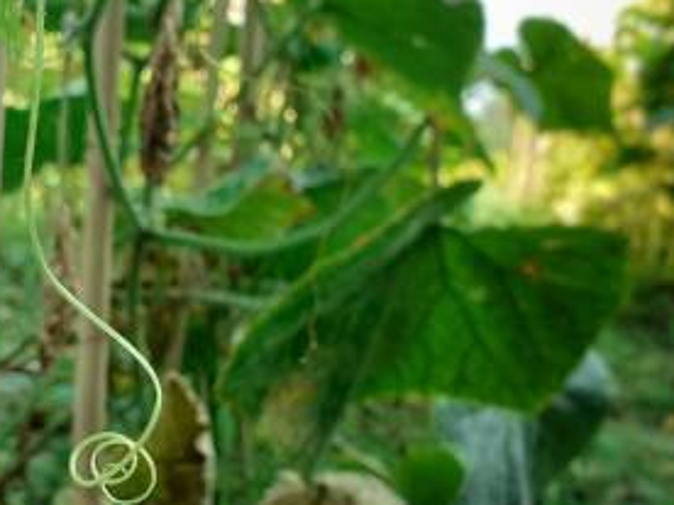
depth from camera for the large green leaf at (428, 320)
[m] About 0.775 m.
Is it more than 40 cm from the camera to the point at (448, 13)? Yes.
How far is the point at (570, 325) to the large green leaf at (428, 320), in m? About 0.047 m.
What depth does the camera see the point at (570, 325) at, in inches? About 29.7 in.
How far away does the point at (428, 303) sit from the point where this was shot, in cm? About 77.0 cm.
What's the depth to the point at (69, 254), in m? About 0.690 m.
